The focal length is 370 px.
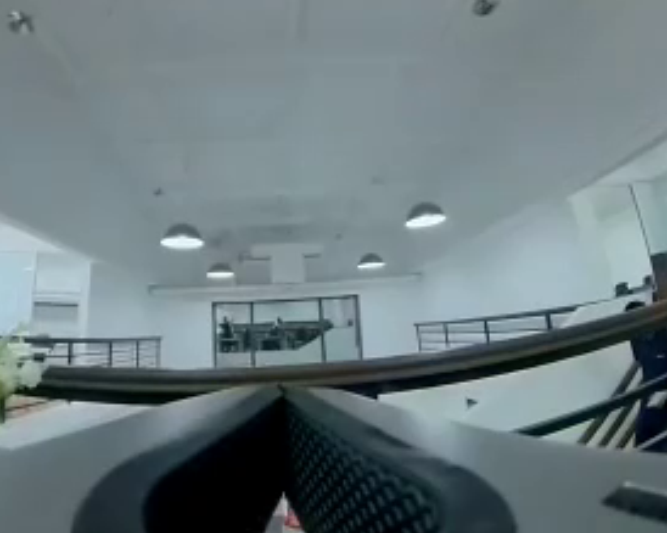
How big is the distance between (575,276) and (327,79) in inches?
143.82

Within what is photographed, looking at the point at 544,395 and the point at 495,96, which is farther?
the point at 495,96

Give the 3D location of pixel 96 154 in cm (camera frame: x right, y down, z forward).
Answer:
(-294.0, -132.8, 385.1)

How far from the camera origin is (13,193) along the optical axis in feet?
8.87

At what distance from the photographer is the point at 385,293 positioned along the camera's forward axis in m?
7.10

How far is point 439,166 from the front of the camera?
539.2 cm

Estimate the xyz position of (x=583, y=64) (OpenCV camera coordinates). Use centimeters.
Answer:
(271.3, -200.8, 320.0)

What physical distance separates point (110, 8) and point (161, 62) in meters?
0.72

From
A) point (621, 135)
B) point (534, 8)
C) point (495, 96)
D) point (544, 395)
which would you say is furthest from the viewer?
point (495, 96)

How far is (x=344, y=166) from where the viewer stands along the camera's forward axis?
16.746 ft

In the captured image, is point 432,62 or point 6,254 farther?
point 6,254

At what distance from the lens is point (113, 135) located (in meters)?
3.72

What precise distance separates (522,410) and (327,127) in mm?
3443

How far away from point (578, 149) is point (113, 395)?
4.35 m

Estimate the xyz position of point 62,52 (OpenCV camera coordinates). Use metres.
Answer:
(-2.405, -1.856, 2.390)

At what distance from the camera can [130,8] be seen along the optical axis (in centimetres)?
216.6

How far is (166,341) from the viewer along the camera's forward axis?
5.95m

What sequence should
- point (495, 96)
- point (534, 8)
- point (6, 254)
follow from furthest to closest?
point (6, 254), point (495, 96), point (534, 8)

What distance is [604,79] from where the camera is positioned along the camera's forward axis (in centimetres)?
312.9

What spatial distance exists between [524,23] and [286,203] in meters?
4.26

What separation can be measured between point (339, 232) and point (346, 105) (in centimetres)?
301.3

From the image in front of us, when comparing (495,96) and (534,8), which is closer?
(534,8)

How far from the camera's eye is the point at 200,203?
5649 mm
